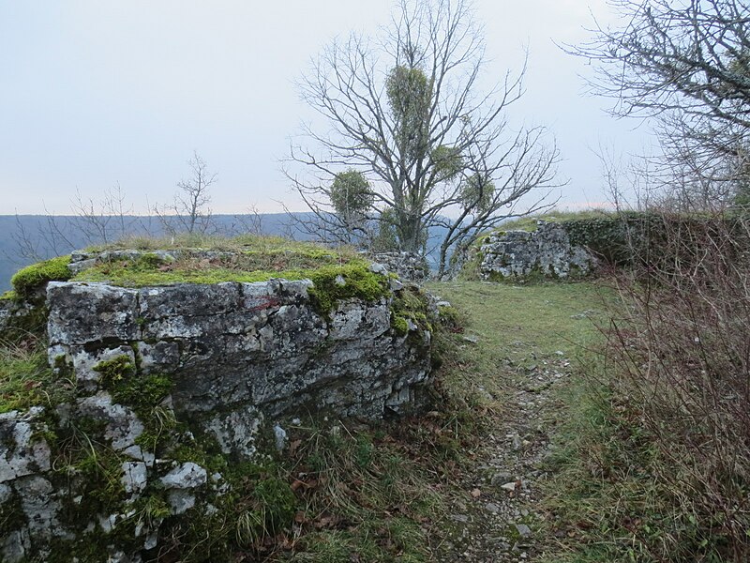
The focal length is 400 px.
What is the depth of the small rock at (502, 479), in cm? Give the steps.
Edges: (490, 483), (514, 476)
Real size ≈ 21.8 cm
Size in pixels = √((514 - 490)² + (483 - 476)²) = 25 px
Depth = focal length × real size / size in pixels = 400 × 21.8 / 25 = 348.8 cm
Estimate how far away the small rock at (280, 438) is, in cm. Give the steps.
Edges: (278, 424), (282, 449)
Real size ≈ 20.2 cm
Size in pixels = √((282 - 278)² + (449 - 424)²) = 25 px
Depth = focal length × real size / size in pixels = 400 × 20.2 / 25 = 323.2 cm
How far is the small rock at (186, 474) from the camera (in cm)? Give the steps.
Edges: (159, 478), (206, 473)
Real size ≈ 30.2 cm
Size in pixels = √((206 - 159)² + (478 - 473)²) = 47 px
Depth = focal length × real size / size in pixels = 400 × 30.2 / 47 = 257.0 cm
